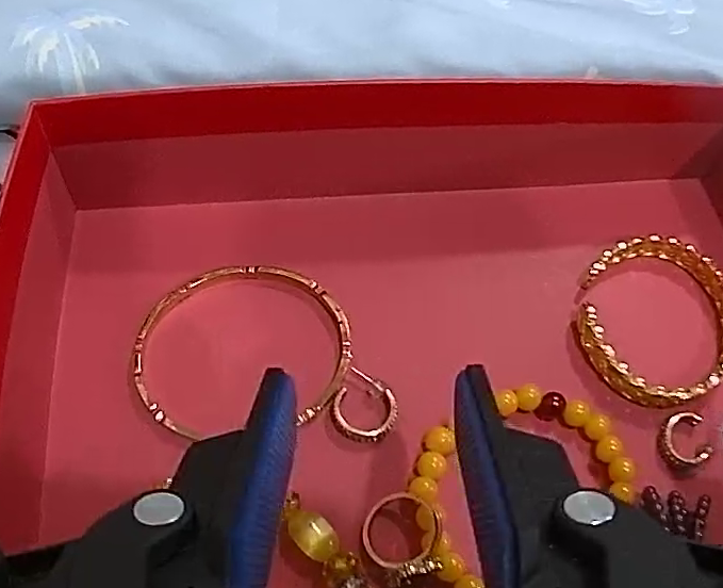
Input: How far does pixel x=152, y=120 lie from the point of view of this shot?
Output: 17.4cm
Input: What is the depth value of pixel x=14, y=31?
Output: 19.2cm
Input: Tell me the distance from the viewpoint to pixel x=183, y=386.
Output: 17.6cm
